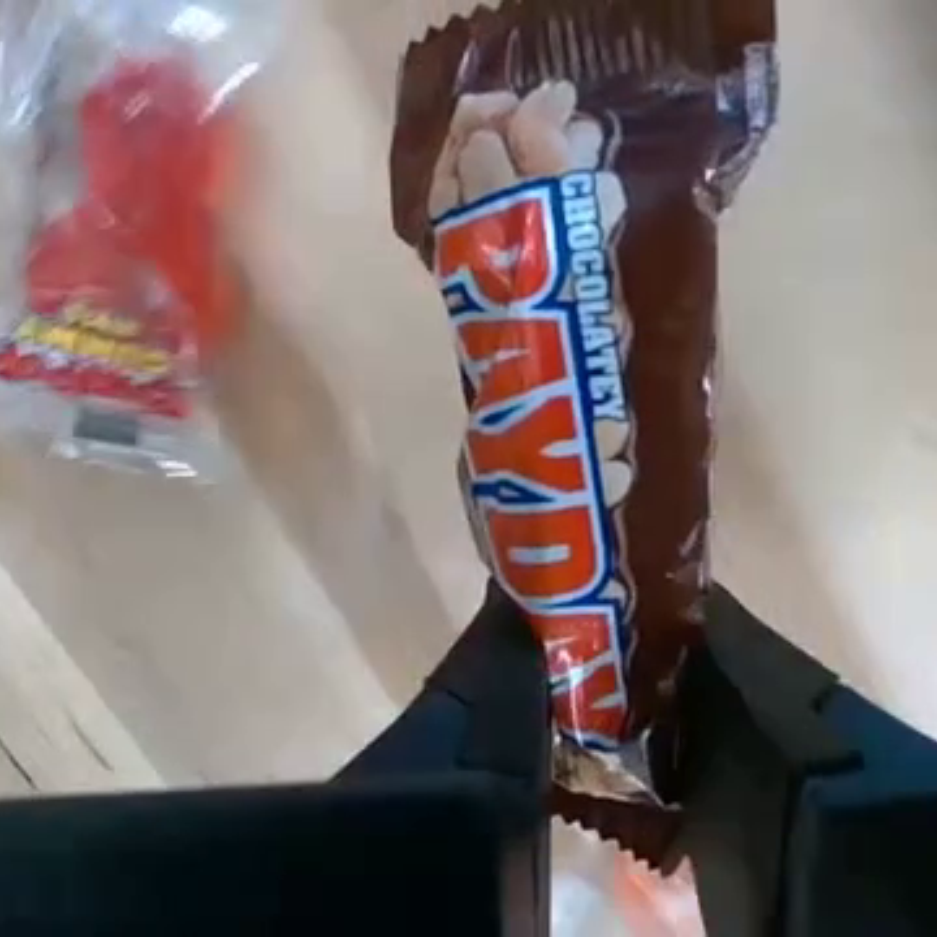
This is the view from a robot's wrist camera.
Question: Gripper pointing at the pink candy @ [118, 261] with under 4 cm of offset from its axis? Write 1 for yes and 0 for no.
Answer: 0

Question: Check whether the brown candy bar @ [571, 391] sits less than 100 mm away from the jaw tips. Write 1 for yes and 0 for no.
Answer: 1

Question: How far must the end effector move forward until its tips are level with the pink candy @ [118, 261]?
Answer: 35 mm

